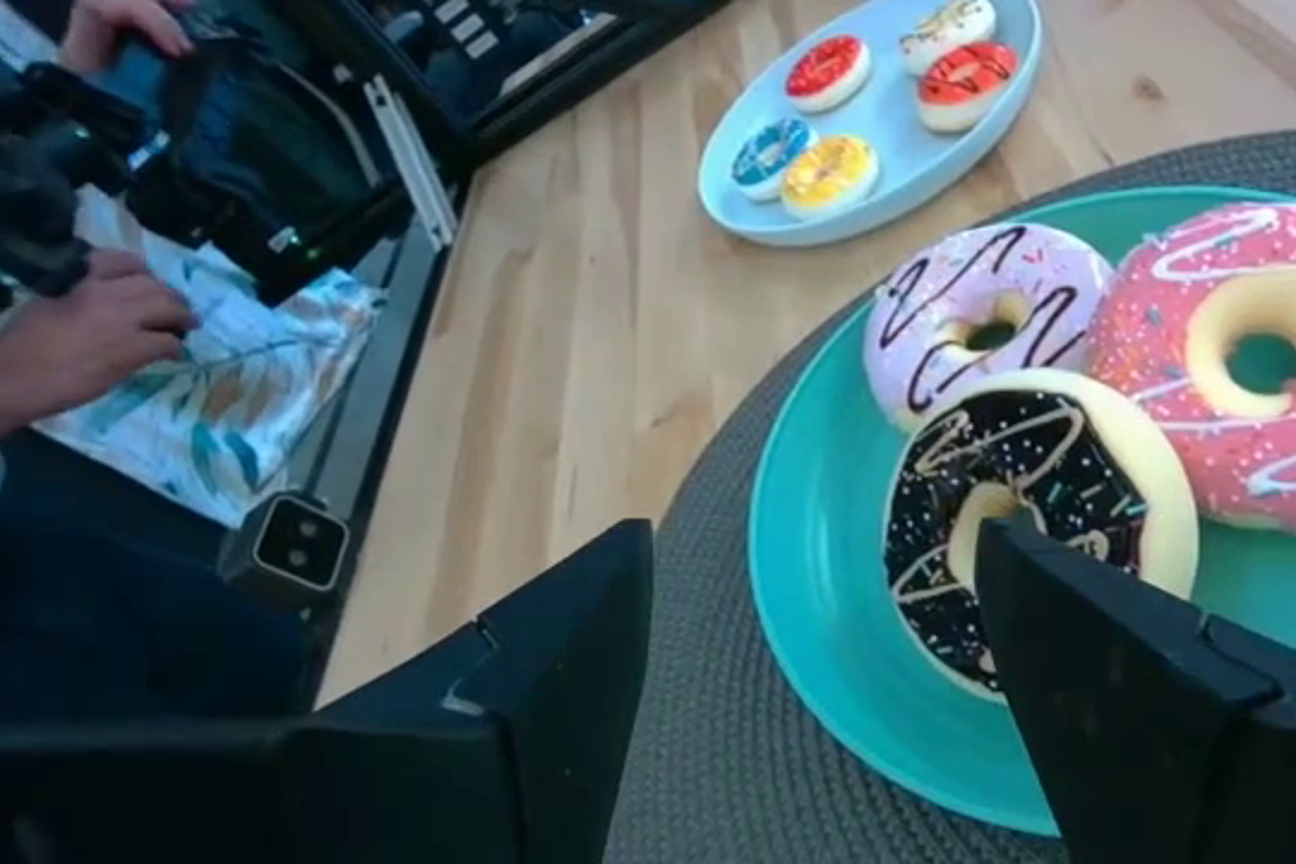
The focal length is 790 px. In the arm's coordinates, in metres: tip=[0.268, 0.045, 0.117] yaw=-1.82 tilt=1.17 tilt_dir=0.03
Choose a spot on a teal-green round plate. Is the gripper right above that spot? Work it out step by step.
Teal-green round plate: at (831, 673)
Spot straight below the gripper: (1088, 799)
Gap right in the image ≈ -0.056 m
Gap up in the image ≈ 0.038 m
Image right, in the arm's axes = (cos(yaw), sin(yaw)) = (cos(-1.82), sin(-1.82)) = (-0.247, -0.969)
Image up, in the arm's axes = (-sin(yaw), cos(yaw)) = (0.969, -0.247)
Move = gap right × image right + gap up × image up = -0.056 × (-0.247, -0.969) + 0.038 × (0.969, -0.247) = (0.051, 0.045) m
Goal = tip + move = (0.268, 0.045) + (0.051, 0.045) = (0.319, 0.090) m
Distance to move = √(0.051² + 0.045²) = 0.068 m
Lined up (within 0.02 m)? 0.068 ≥ 0.02, so no
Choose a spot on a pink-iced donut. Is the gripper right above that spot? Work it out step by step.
Pink-iced donut: at (1280, 361)
Spot straight below the gripper: (1088, 799)
Gap right in the image ≈ 0.079 m
Gap up in the image ≈ 0.086 m
Image right, in the arm's axes = (cos(yaw), sin(yaw)) = (cos(-1.82), sin(-1.82)) = (-0.247, -0.969)
Image up, in the arm's axes = (-sin(yaw), cos(yaw)) = (0.969, -0.247)
Move = gap right × image right + gap up × image up = 0.079 × (-0.247, -0.969) + 0.086 × (0.969, -0.247) = (0.064, -0.098) m
Goal = tip + move = (0.268, 0.045) + (0.064, -0.098) = (0.332, -0.053) m
Distance to move = √(0.064² + (-0.098)²) = 0.117 m
Lined up (within 0.02 m)? 0.117 ≥ 0.02, so no
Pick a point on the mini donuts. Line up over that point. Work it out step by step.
Mini donuts: at (829, 68)
Spot straight below the gripper: (1088, 799)
Gap right in the image ≈ -0.029 m
Gap up in the image ≈ 0.377 m
Image right, in the arm's axes = (cos(yaw), sin(yaw)) = (cos(-1.82), sin(-1.82)) = (-0.247, -0.969)
Image up, in the arm's axes = (-sin(yaw), cos(yaw)) = (0.969, -0.247)
Move = gap right × image right + gap up × image up = -0.029 × (-0.247, -0.969) + 0.377 × (0.969, -0.247) = (0.372, -0.065) m
Goal = tip + move = (0.268, 0.045) + (0.372, -0.065) = (0.640, -0.020) m
Distance to move = √(0.372² + (-0.065)²) = 0.378 m
Already lined up (within 0.02 m)? 0.378 ≥ 0.02, so no
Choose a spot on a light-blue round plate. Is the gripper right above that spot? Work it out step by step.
Light-blue round plate: at (906, 147)
Spot straight below the gripper: (1088, 799)
Gap right in the image ≈ -0.003 m
Gap up in the image ≈ 0.290 m
Image right, in the arm's axes = (cos(yaw), sin(yaw)) = (cos(-1.82), sin(-1.82)) = (-0.247, -0.969)
Image up, in the arm's axes = (-sin(yaw), cos(yaw)) = (0.969, -0.247)
Move = gap right × image right + gap up × image up = -0.003 × (-0.247, -0.969) + 0.290 × (0.969, -0.247) = (0.282, -0.069) m
Goal = tip + move = (0.268, 0.045) + (0.282, -0.069) = (0.550, -0.024) m
Distance to move = √(0.282² + (-0.069)²) = 0.290 m
Lined up (within 0.02 m)? 0.290 ≥ 0.02, so no
